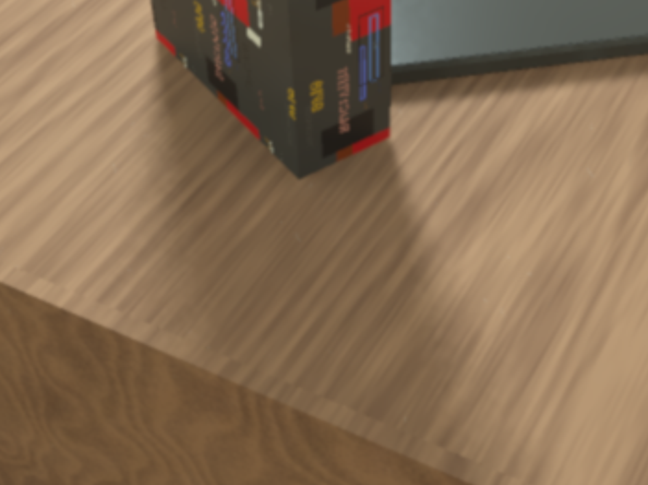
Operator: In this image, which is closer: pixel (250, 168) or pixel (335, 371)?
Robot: pixel (335, 371)
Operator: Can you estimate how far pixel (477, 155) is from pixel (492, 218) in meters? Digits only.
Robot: 0.029
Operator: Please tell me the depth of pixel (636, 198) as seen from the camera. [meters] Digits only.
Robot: 0.381
